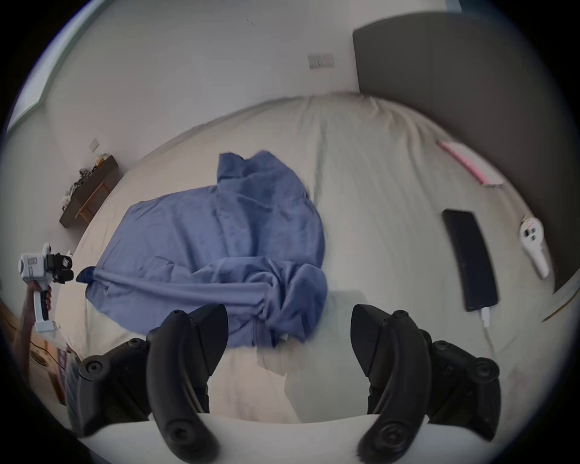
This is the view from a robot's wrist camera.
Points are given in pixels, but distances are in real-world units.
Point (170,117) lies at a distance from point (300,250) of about 147.6 cm.
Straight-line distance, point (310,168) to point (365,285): 24.2 cm.
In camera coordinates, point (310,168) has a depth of 32.2 cm.
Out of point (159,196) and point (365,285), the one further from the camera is point (159,196).
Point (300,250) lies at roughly 20.4 cm from the camera.
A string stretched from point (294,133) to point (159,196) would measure 45.1 cm.
